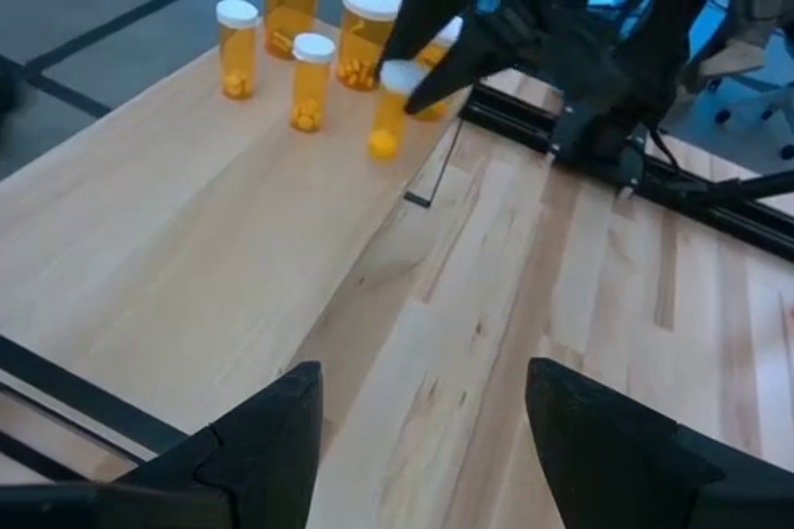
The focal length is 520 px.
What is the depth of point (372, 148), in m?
0.36
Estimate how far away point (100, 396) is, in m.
0.20
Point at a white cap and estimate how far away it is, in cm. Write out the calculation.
Location: (313, 47)
Edge pixels: (294, 45), (334, 51)
Apparent size = √((334 - 294)² + (51 - 45)²) = 40 px
Physical size ≈ 2.5 cm
Distance from the camera = focal length × physical size / apparent size = 520 × 2.5 / 40 = 32.5 cm
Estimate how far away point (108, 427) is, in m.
0.19
